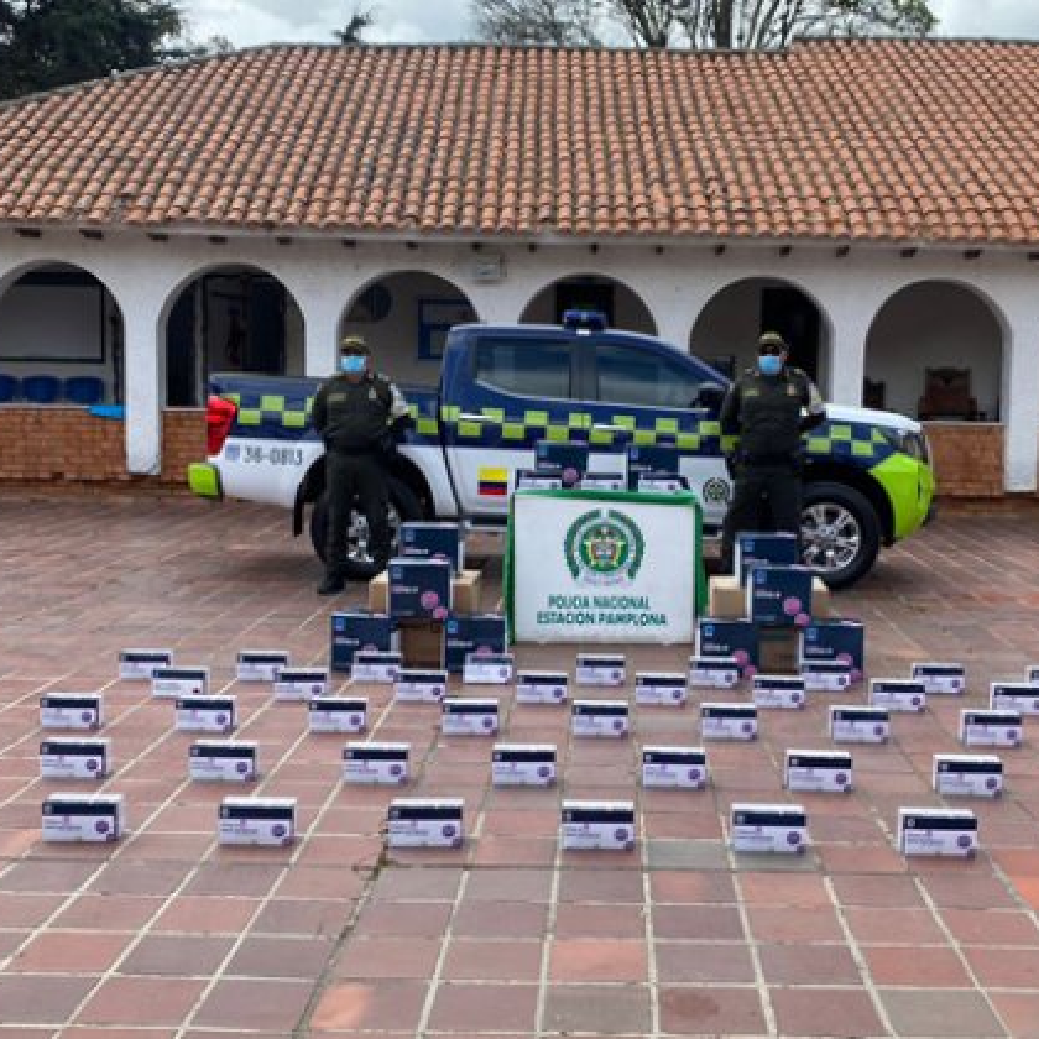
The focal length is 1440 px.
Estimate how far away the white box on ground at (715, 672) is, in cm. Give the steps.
Opposite edges: (687, 671), (742, 673)
True span ≈ 28.6 cm
Apparent span = √((742 − 687)² + (673 − 671)²) = 55 px
Depth = focal length × true span / apparent span = 1440 × 28.6 / 55 = 748.8 cm
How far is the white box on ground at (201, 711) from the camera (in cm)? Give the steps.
Opposite edges: (175, 714), (236, 714)
True span ≈ 27.5 cm
Apparent span = 236 − 175 = 61 px
Depth = focal length × true span / apparent span = 1440 × 27.5 / 61 = 649.2 cm
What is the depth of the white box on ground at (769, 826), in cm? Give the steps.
Opposite edges: (728, 828), (809, 828)
True span ≈ 27.9 cm
Apparent span = 809 − 728 = 81 px
Depth = focal length × true span / apparent span = 1440 × 27.9 / 81 = 496.0 cm
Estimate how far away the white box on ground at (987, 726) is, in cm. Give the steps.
Opposite edges: (959, 727), (1023, 730)
True span ≈ 28.8 cm
Apparent span = √((1023 − 959)² + (730 − 727)²) = 64 px
Depth = focal length × true span / apparent span = 1440 × 28.8 / 64 = 648.0 cm
